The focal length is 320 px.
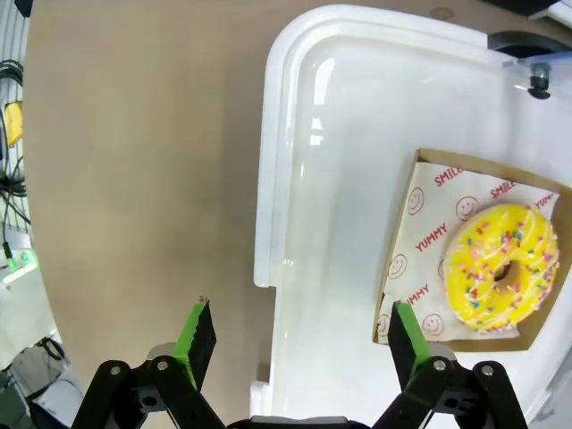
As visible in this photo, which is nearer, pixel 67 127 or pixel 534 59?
pixel 534 59

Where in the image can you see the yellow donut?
[500,268]

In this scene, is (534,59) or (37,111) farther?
(37,111)

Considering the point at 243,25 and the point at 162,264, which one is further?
the point at 162,264

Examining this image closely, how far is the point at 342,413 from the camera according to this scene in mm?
279

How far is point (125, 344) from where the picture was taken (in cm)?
29.7

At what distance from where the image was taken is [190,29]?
0.191 m

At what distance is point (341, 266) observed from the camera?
22.6cm

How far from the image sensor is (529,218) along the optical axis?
6.52 inches

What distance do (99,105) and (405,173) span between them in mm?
234

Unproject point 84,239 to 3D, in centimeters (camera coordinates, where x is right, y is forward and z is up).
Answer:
(-18.8, 26.0, -1.6)

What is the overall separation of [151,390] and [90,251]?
8.89 inches

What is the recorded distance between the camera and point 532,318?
0.633 feet

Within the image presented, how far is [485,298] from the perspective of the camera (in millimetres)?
183

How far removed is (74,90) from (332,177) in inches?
8.77

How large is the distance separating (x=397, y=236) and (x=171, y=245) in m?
0.170

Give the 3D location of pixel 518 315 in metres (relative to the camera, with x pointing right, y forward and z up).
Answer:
(0.164, 0.182, -0.066)

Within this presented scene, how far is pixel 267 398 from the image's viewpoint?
26.4cm
